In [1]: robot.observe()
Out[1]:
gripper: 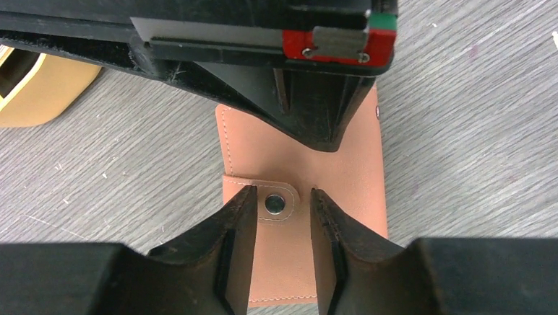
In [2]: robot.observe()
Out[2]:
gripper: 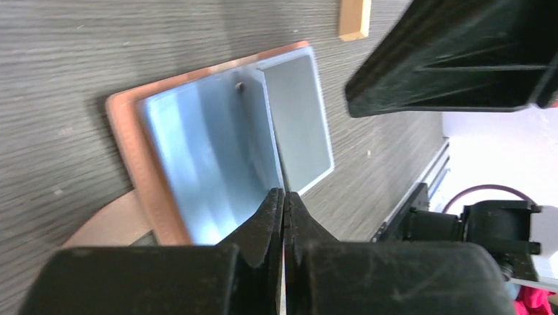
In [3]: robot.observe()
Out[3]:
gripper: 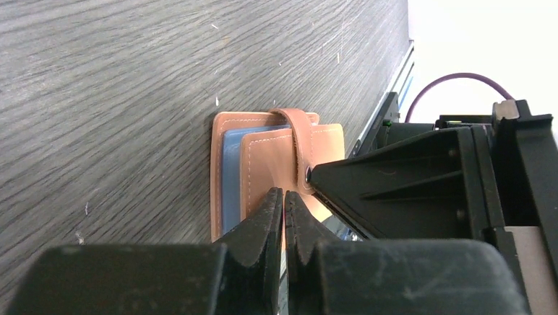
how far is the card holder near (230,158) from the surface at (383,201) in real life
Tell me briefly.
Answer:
About 7.3 centimeters apart.
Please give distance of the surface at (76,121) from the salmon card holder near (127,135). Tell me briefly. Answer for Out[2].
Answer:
1.8 centimeters
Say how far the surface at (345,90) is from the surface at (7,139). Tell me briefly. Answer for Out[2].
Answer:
About 13.4 centimeters, straight-line.
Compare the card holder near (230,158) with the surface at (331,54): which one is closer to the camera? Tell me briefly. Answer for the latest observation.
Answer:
the card holder near (230,158)
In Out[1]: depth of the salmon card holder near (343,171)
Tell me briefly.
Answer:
Looks like 15.0 centimeters.
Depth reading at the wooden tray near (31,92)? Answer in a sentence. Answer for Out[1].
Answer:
That's 15.5 centimeters.
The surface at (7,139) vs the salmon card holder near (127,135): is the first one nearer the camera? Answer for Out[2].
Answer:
yes
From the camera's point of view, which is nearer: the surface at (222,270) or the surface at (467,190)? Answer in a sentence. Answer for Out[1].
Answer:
The surface at (222,270) is closest.
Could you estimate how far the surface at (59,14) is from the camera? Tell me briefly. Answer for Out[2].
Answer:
Depth: 11.8 centimeters.
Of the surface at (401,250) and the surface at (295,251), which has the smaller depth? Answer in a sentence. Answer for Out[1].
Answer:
I'd say the surface at (401,250).
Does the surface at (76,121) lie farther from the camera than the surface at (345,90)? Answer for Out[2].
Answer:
no
